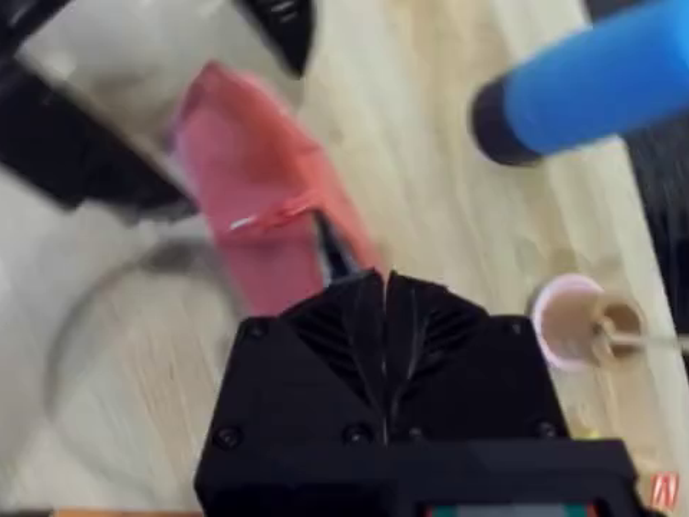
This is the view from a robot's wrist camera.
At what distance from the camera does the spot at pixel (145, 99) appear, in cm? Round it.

37 cm

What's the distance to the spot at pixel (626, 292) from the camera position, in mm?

472 mm

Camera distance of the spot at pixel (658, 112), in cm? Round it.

29 cm

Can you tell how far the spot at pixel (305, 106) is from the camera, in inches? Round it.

16 in

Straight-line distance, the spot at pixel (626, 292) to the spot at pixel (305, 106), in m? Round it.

0.33 m

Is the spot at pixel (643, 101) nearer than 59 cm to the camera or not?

Yes

